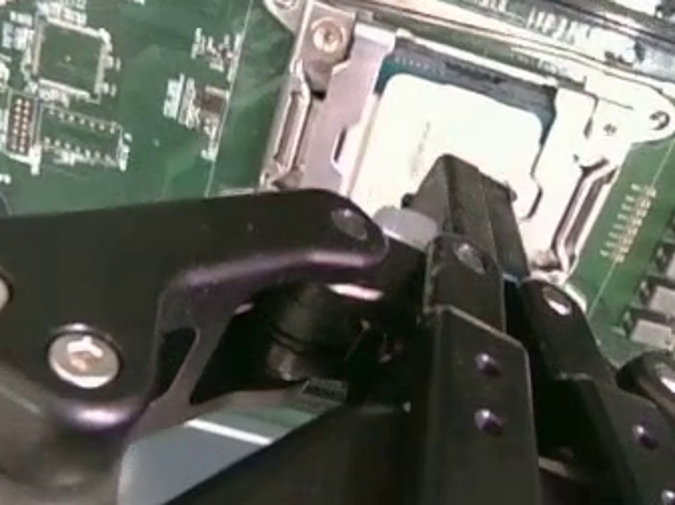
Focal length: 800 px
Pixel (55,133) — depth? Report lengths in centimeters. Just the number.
20.5

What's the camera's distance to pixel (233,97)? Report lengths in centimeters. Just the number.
19.6

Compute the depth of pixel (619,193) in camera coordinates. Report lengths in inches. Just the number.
7.8

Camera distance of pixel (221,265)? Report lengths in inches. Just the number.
3.6

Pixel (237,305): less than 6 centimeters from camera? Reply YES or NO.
NO

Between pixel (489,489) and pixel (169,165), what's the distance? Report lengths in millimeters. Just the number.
152

